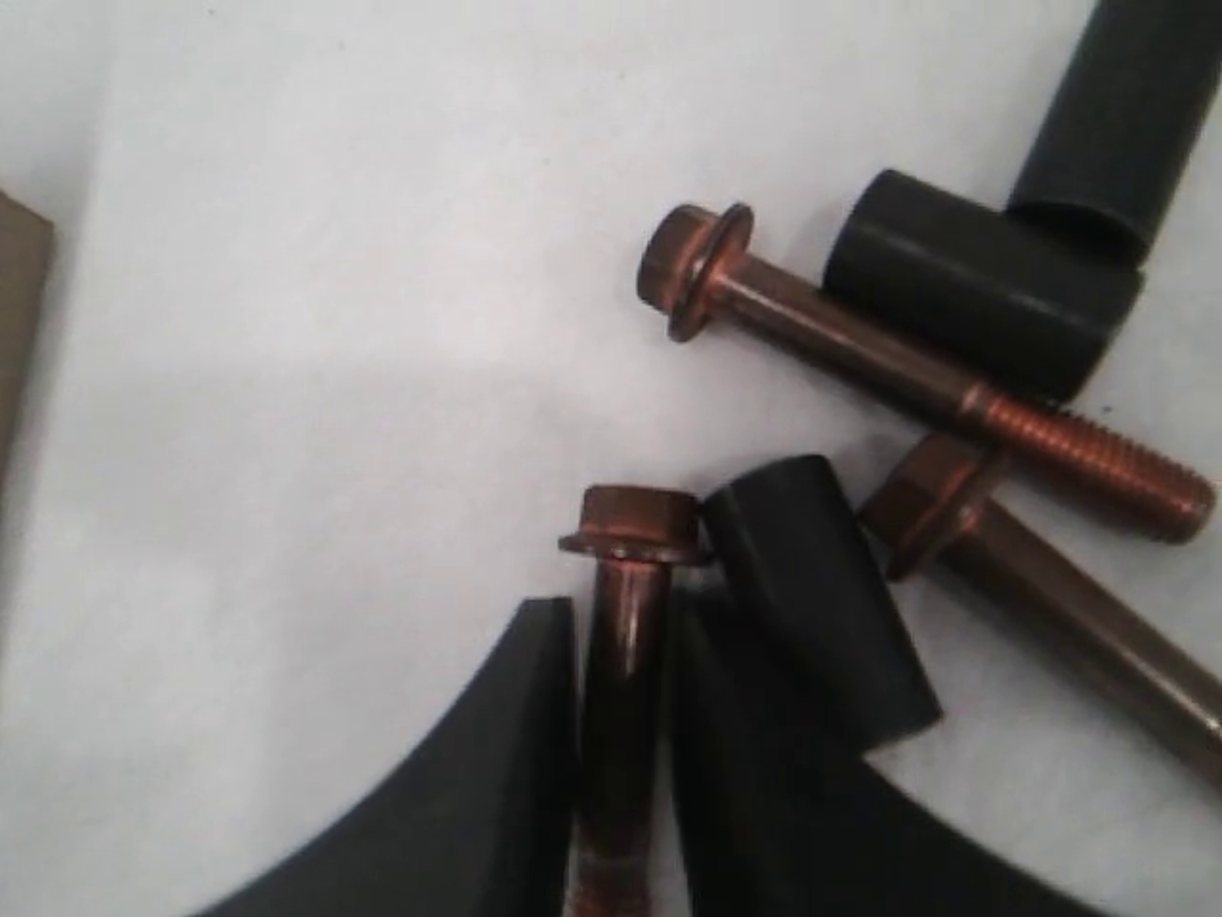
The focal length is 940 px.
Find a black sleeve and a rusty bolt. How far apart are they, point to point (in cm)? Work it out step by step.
Black sleeve: pixel (821, 600), depth ≈ 10.1 cm
Rusty bolt: pixel (625, 671), depth ≈ 10.8 cm
Difference across the image ≈ 2.3 cm
Depth difference = 10.8 - 10.1 = 0.7 cm
Straight-line distance = sqrt(difference across the image^2 + depth difference^2) = sqrt(2.3^2 + 0.7^2) = 2.4 cm
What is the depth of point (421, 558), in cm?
12.9
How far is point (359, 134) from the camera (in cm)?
14.7
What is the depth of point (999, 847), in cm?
10.6
